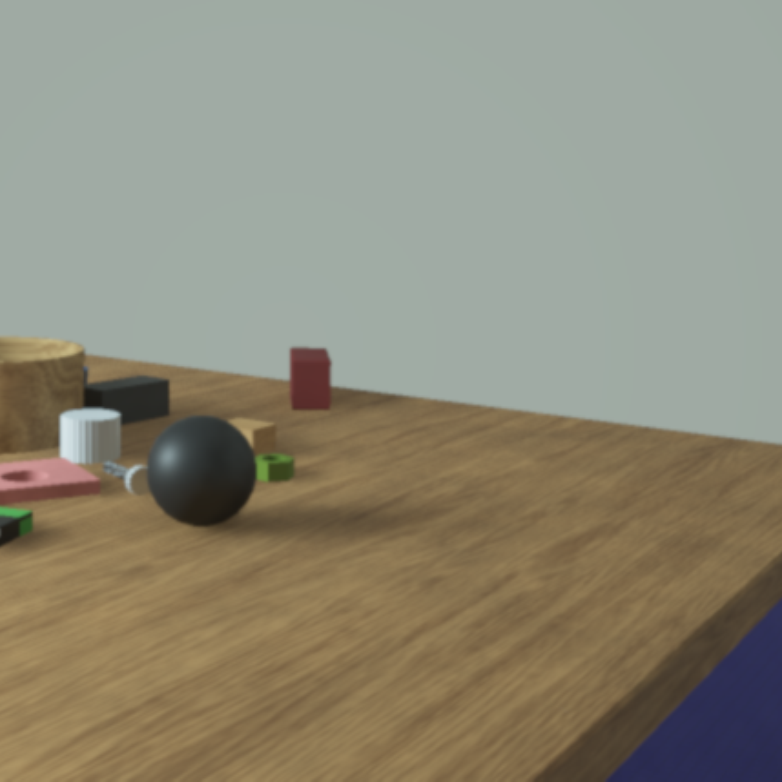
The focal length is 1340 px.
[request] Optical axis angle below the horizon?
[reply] 10 deg
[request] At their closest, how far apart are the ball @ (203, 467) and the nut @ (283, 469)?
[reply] 84 mm
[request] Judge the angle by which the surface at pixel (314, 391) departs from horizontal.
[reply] 90 deg
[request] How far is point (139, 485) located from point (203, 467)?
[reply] 114 mm
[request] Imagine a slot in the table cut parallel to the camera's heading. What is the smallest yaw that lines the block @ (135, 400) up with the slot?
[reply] 35 deg
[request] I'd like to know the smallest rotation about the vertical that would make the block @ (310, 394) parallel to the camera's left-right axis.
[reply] 84 deg
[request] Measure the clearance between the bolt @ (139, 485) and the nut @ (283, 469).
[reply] 79 mm
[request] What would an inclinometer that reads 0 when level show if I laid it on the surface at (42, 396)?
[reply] 88 deg
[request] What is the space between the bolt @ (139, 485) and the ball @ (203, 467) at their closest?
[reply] 48 mm
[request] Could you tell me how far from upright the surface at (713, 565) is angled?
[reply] 90 deg
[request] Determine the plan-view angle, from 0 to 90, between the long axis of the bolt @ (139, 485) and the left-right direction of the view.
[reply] 51 deg
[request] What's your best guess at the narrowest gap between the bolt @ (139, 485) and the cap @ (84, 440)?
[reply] 50 mm
